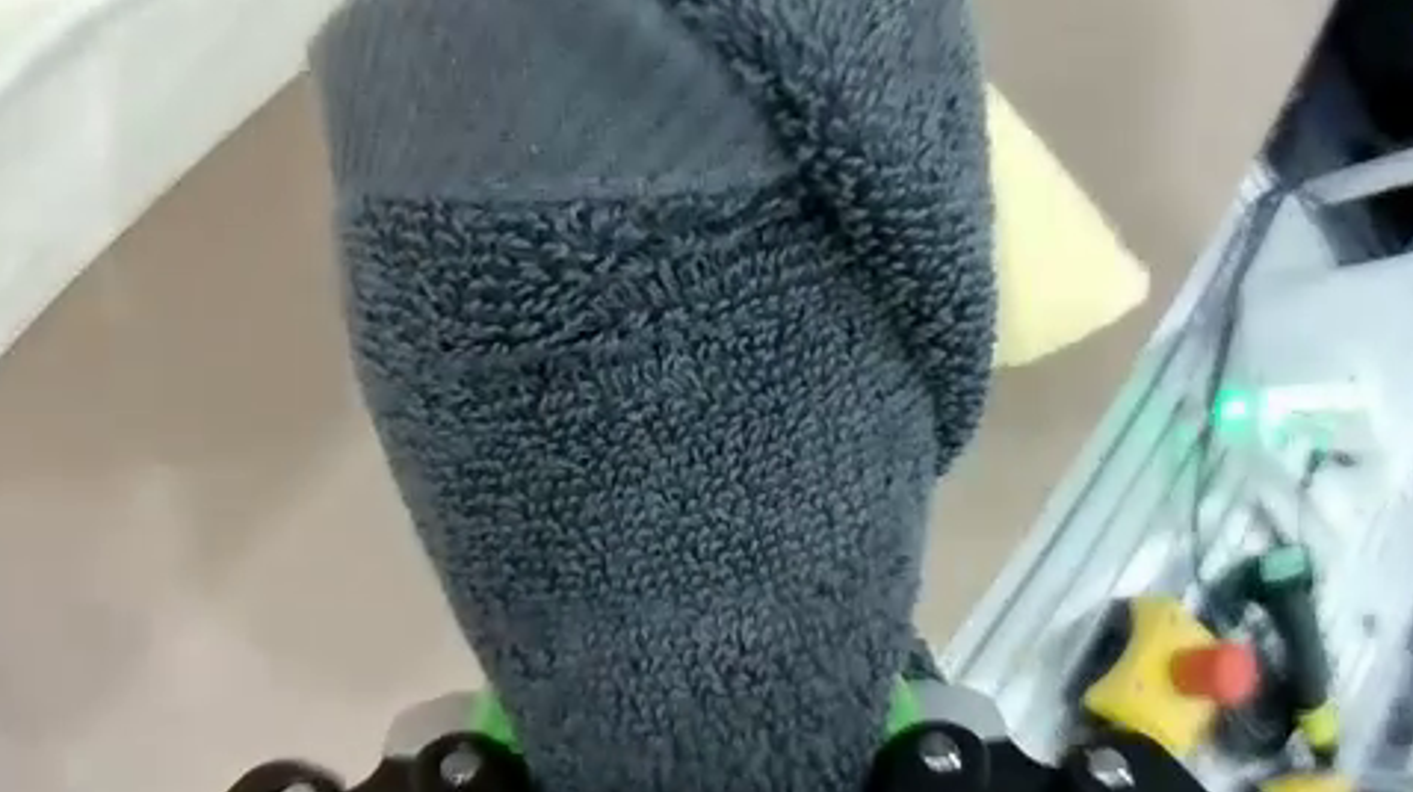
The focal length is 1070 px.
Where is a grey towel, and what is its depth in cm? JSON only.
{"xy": [648, 66], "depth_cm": 8.0}
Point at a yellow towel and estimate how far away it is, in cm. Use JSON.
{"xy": [1074, 282], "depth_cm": 37.1}
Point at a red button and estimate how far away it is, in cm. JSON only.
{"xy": [1219, 672], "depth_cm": 54.4}
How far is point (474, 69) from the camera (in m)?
0.08
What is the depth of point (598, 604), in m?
0.09
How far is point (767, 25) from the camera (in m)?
0.08
